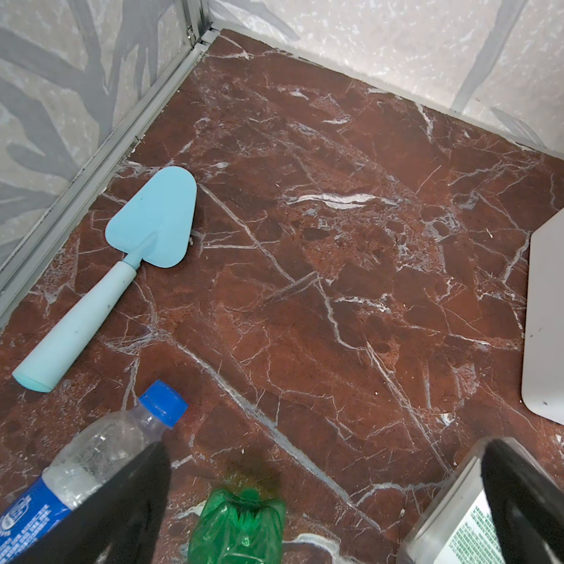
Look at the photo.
In this image, the green bottle at pixel <238, 524> sits on the gripper's left.
The gap between the jaw tips and the blue-capped bottle at pixel <91, 458> is about 18 cm.
The Euclidean distance from the gripper fingertips to the light-blue trowel at pixel <121, 283> is 25 cm.
To face the green bottle at pixel <238, 524> head-on, the arm should shift in its camera frame down.
